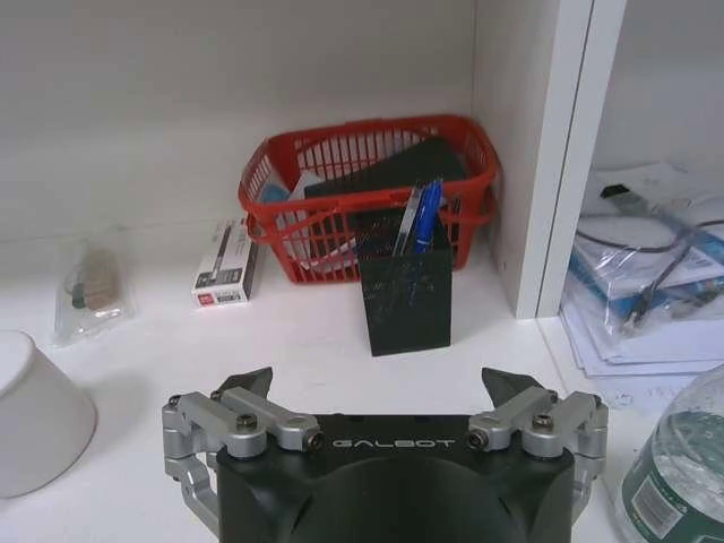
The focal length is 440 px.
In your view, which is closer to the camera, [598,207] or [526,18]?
[526,18]

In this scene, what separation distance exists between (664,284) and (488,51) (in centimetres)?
26.8

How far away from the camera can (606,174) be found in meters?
0.543

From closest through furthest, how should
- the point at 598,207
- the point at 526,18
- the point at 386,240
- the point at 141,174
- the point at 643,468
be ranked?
the point at 643,468
the point at 526,18
the point at 386,240
the point at 598,207
the point at 141,174

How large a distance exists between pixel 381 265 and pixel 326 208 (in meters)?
0.092

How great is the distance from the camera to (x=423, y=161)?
1.663 feet

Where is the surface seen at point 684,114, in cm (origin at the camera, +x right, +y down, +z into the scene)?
(39.3, -19.3, 52.6)

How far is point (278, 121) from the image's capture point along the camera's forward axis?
0.534 m

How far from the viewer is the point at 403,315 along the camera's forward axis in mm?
368

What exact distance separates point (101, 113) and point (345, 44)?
1.014ft

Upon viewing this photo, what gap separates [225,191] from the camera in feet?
1.955

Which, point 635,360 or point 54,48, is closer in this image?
point 635,360

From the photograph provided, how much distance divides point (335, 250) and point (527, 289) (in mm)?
184

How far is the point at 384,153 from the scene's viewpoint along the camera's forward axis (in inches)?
21.38

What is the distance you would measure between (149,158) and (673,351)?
0.604 metres

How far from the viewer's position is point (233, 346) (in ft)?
1.397

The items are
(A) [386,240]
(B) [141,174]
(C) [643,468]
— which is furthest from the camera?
(B) [141,174]

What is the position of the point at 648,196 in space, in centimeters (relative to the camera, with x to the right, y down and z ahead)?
(33.0, -8.9, 49.7)

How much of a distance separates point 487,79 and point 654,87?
227mm

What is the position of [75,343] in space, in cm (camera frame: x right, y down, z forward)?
(-29.6, 7.2, 45.8)

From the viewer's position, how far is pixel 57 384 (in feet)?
1.110

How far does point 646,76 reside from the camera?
1.637ft
